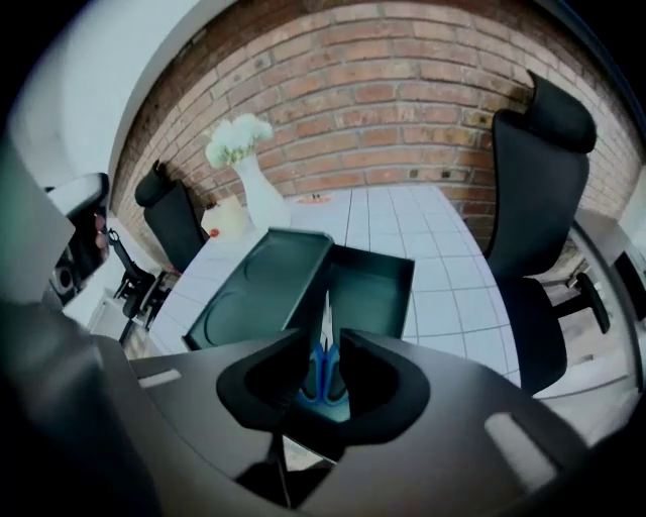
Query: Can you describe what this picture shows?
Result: A gripper with black fingers is at a white tiled table holding an open dark green box, blue-handled scissors and a white vase of pale flowers, with black office chairs and a brick wall behind.
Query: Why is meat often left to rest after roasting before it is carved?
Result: Resting helps the meat hold on to its juices when it is cut.
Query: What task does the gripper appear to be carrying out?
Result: It seems to be picking up or placing a pair of scissors at a dark green box.
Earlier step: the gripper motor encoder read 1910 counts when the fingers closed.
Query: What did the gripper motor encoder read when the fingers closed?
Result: It read 1910 counts.
Query: For pixel 302,232 and pixel 209,167, which is farther from the camera?
Result: Pixel 209,167
